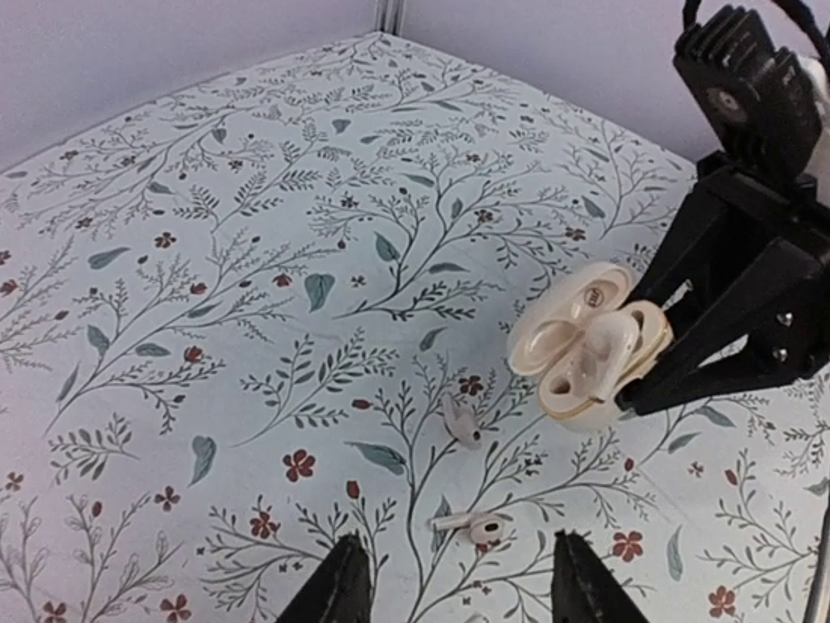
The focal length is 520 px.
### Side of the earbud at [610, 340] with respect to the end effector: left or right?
right

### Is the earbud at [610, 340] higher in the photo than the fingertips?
yes

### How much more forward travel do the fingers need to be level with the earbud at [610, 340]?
8.0 cm

